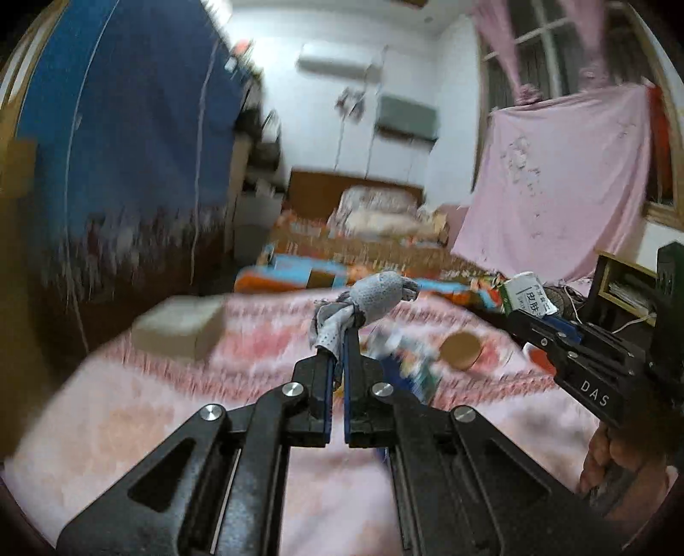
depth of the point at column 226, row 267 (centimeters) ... 201
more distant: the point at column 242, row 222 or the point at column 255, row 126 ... point at column 242, row 222
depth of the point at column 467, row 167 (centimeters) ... 197
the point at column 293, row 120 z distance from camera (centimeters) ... 240
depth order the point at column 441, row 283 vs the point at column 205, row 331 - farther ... point at column 441, row 283
